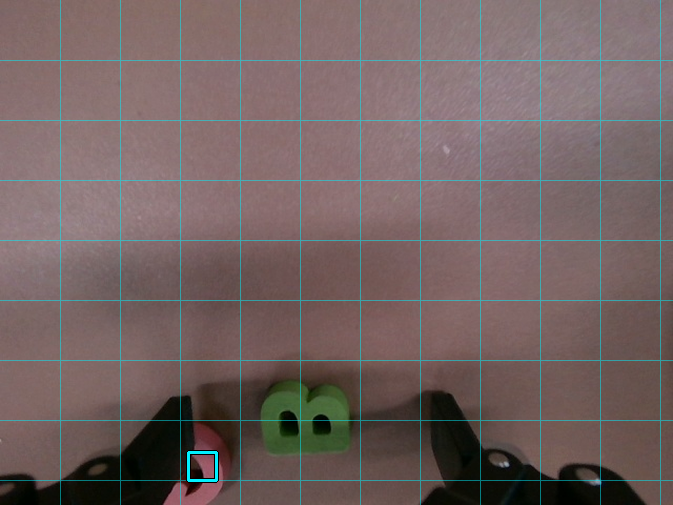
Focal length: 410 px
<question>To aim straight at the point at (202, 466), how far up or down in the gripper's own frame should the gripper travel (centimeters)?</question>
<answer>Looks like 1.8 cm down.</answer>
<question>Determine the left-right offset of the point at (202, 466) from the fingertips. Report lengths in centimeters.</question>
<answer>About 4.0 cm left.</answer>
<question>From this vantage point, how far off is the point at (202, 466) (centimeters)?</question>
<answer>The depth is 15.1 cm.</answer>
